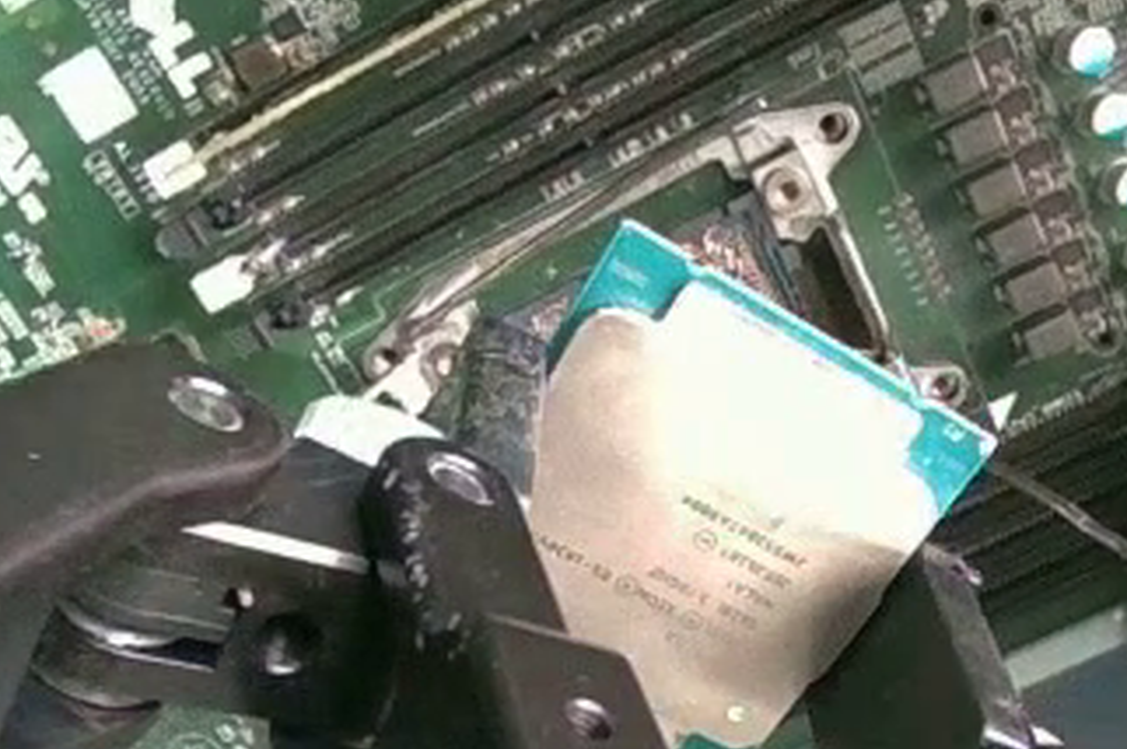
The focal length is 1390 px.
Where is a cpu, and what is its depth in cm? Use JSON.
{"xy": [764, 502], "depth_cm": 13.7}
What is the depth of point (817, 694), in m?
0.15
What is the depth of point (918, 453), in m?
0.14
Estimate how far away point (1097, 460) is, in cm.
28.4
